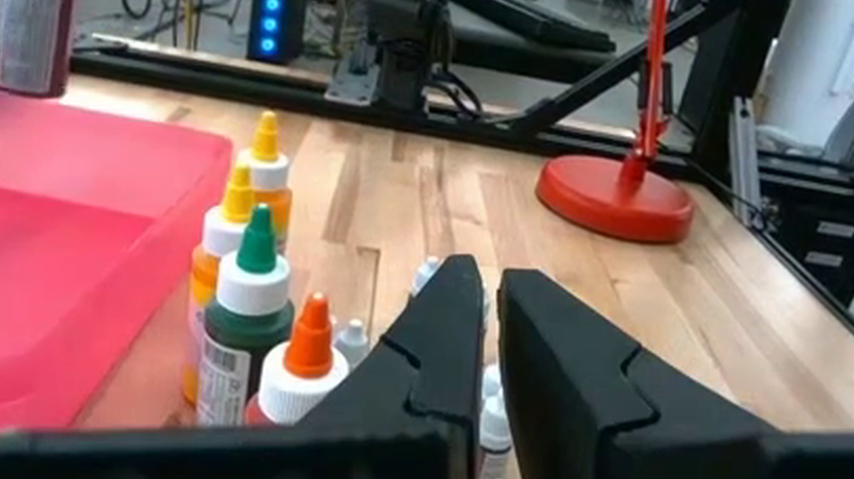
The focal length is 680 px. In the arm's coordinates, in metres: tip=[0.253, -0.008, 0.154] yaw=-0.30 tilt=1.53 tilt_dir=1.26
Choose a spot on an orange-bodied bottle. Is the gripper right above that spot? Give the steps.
Orange-bodied bottle: pixel (226, 217)
Going straight down, the gripper lands: below the picture
Gap right in the picture ≈ -0.085 m
Gap up in the picture ≈ 0.169 m
Picture right, in the arm's axes = (cos(yaw), sin(yaw)) = (cos(-0.30), sin(-0.30)) = (0.955, -0.296)
Picture up, in the arm's axes = (-sin(yaw), cos(yaw)) = (0.296, 0.955)
Move = gap right × picture right + gap up × picture up = -0.085 × (0.955, -0.296) + 0.169 × (0.296, 0.955) = (-0.031, 0.187) m
New position = tip + move = (0.253, -0.008) + (-0.031, 0.187) = (0.222, 0.179) m
Distance to move = √((-0.031)² + 0.187²) = 0.190 m
Lined up (within 0.02 m)? 0.190 ≥ 0.02, so no
